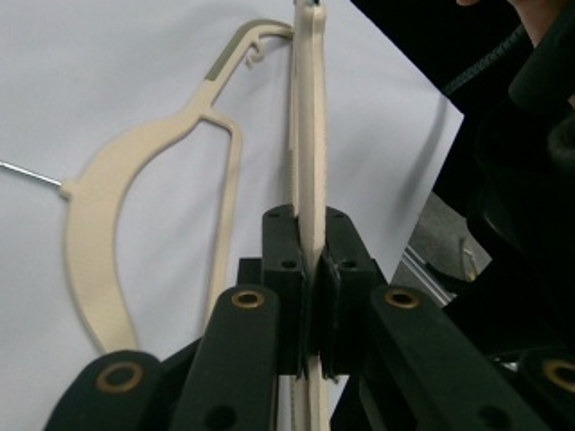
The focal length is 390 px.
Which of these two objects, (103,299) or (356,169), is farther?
(356,169)

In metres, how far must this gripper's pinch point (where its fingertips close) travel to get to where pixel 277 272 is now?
0.04

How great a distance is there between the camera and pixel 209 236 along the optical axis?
184mm

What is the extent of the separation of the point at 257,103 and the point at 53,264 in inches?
6.26

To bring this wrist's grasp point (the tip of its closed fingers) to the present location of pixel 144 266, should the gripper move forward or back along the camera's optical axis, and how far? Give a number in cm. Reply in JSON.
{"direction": "forward", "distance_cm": 4.5}

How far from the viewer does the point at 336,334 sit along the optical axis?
0.260ft

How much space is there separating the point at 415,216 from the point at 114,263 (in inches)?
8.41

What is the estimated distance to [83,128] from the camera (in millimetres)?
173

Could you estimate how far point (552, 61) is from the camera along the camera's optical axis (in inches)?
8.41

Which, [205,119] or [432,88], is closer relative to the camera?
[205,119]

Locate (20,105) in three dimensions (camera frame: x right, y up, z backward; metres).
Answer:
(-0.116, 0.048, -0.161)

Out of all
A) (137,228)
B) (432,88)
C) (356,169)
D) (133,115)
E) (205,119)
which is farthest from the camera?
(432,88)

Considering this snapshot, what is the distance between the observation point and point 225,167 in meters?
0.21

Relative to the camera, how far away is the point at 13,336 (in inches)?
4.83

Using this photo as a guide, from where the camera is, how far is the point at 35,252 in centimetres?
13.8

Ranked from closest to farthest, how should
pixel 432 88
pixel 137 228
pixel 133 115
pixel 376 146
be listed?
pixel 137 228, pixel 133 115, pixel 376 146, pixel 432 88

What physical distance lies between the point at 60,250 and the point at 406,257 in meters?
1.31

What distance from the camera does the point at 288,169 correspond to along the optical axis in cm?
23.5

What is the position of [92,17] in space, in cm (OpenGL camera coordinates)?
(-10.7, 10.9, -20.7)

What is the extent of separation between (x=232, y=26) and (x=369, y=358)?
26.5 cm

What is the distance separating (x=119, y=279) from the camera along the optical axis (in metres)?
0.15

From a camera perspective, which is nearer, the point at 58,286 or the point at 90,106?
the point at 58,286

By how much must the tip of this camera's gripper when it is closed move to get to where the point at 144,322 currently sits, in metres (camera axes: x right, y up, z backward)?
(-0.058, -0.034, -0.034)

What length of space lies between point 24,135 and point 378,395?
0.545ft

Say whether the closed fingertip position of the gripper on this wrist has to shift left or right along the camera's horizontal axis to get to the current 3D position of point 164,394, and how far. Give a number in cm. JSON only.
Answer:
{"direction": "left", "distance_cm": 2.0}

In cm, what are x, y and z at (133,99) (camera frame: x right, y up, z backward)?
(-8.0, 6.0, -19.7)

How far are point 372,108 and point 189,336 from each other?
0.813ft
